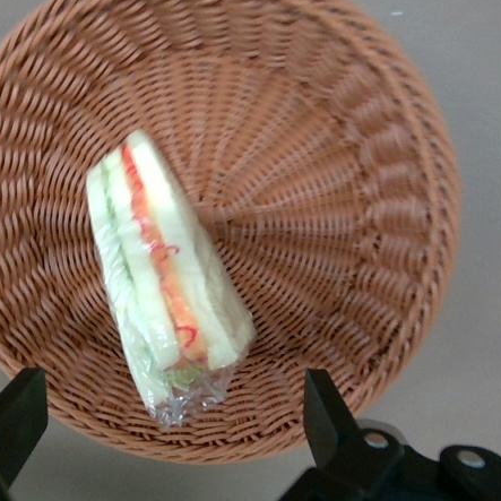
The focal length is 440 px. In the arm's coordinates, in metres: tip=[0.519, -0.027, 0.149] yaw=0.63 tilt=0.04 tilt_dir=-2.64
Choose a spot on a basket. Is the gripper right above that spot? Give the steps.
Basket: at (300, 132)
Where the gripper would land: (185, 347)
Gap right in the image: about 0.064 m
Gap up in the image: about 0.097 m
Image right, in the arm's axes = (cos(yaw), sin(yaw)) = (cos(0.63), sin(0.63)) = (0.808, 0.589)
Image up, in the arm's axes = (-sin(yaw), cos(yaw)) = (-0.589, 0.808)
Move = gap right * image right + gap up * image up = 0.064 * (0.808, 0.589) + 0.097 * (-0.589, 0.808) = (-0.005, 0.116) m
Goal = tip + move = (0.519, -0.027) + (-0.005, 0.116) = (0.514, 0.089) m
Distance to move = sqrt((-0.005)^2 + 0.116^2) = 0.116 m
Lined up (within 0.02 m)? 0.116 >= 0.02, so no
